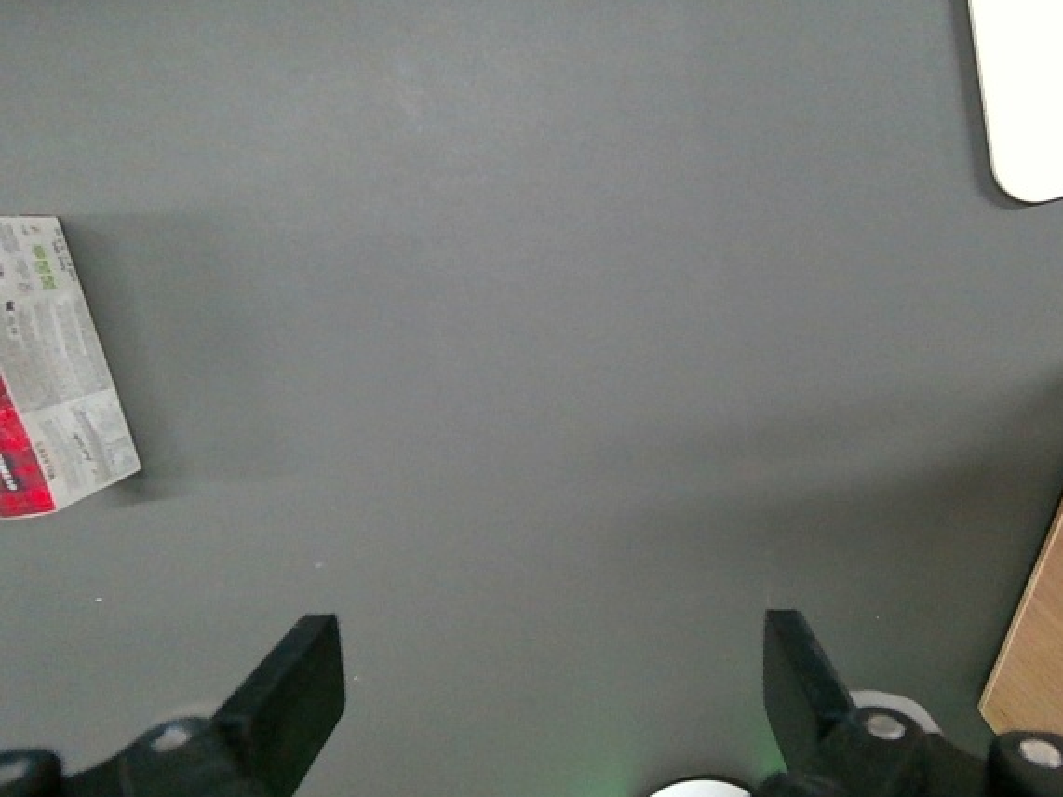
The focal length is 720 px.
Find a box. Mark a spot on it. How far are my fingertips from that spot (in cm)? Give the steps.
Where the fingertips would meet: pixel (547, 619), depth ≈ 16.3 cm
Box: pixel (67, 447), depth ≈ 54.0 cm
Forward = object depth - fingertip depth = 54.0 - 16.3 = 37.7 cm
Right of the fingertips ≈ -38.9 cm
Down from the fingertips ≈ -0.7 cm
Straight-line distance = sqrt(forward^2 + right^2 + down^2) = sqrt(37.7^2 + (-38.9)^2 + (-0.7)^2) = 54.2 cm
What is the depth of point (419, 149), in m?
0.550
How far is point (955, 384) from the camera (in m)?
0.578
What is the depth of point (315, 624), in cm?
13.8
